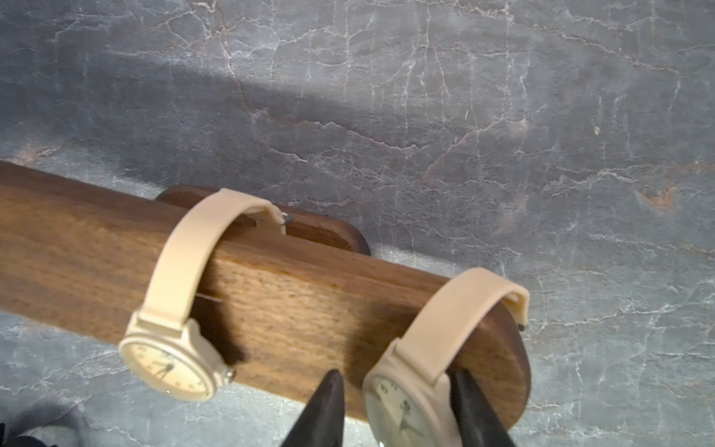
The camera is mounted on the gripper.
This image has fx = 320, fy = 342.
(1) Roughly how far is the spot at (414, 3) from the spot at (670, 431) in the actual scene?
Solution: Roughly 25.7 centimetres.
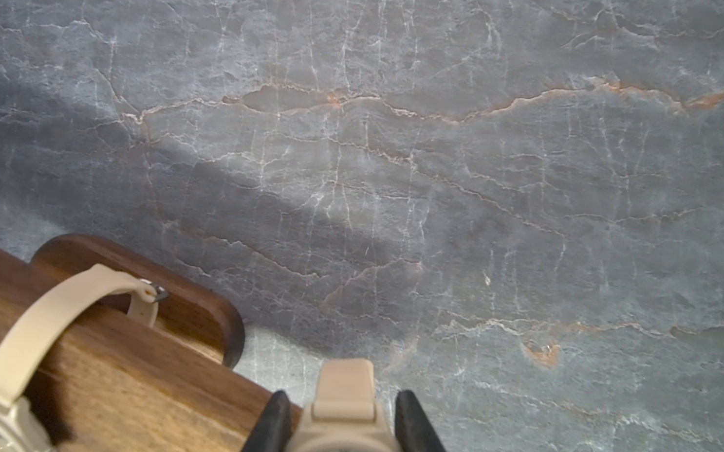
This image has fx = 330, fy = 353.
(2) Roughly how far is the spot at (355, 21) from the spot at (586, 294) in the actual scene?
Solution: Roughly 19.9 centimetres.
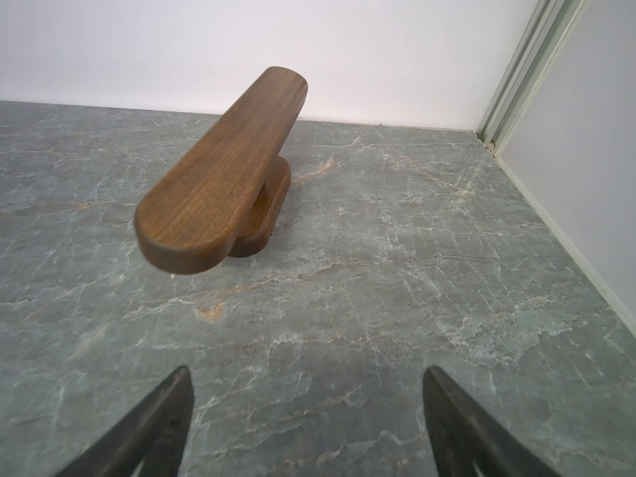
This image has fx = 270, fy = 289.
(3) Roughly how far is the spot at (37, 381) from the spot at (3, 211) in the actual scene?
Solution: Roughly 18.7 centimetres.
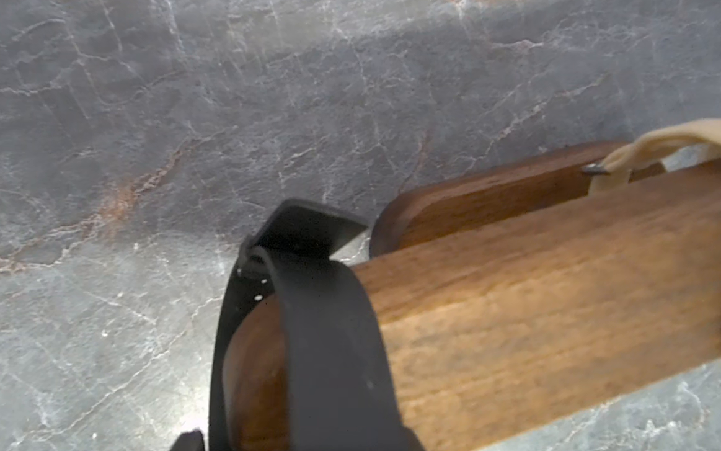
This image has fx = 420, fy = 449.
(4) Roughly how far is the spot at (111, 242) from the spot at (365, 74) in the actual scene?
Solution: Roughly 11.6 centimetres.
